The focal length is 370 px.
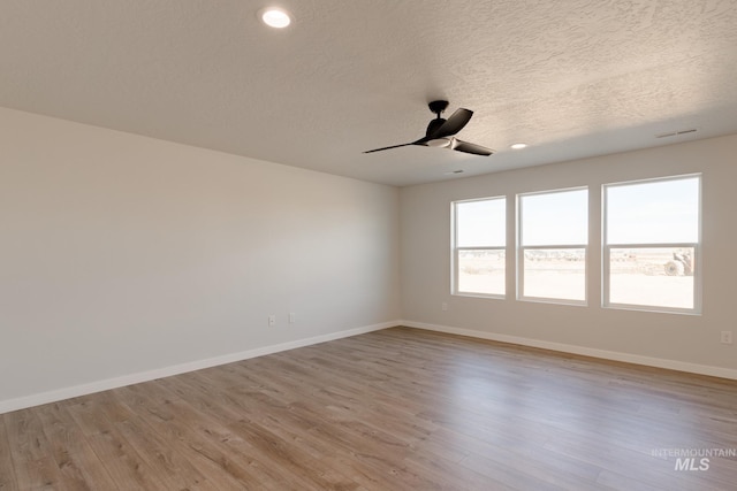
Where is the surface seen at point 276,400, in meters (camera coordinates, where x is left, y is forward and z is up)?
(0.80, 3.26, -1.37)

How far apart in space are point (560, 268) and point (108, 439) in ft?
16.7

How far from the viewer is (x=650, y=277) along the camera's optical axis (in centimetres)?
429

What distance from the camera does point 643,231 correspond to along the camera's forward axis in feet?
14.2

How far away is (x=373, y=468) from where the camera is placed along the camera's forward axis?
2.22 m

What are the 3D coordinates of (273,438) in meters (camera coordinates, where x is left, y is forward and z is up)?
(0.66, 2.60, -1.35)

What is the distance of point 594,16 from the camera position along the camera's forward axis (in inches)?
74.4

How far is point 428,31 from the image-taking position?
6.65 ft

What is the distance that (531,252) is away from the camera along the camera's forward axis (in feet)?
17.2

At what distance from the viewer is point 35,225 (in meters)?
3.22

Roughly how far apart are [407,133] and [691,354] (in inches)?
151

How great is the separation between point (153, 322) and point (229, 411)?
1484mm

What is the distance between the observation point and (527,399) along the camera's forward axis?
10.6 feet

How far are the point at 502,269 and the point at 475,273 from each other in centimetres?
47

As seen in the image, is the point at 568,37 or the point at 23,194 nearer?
the point at 568,37

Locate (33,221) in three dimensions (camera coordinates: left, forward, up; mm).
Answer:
(2896, 3213, 209)

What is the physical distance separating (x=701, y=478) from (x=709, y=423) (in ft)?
2.98

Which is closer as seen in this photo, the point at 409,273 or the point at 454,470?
the point at 454,470

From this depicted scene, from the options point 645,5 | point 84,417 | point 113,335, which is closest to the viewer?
point 645,5

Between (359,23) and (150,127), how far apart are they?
8.47ft

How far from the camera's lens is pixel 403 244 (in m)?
6.70

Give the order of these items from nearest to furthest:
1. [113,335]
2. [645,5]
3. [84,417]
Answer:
[645,5] → [84,417] → [113,335]

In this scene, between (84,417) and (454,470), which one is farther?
(84,417)
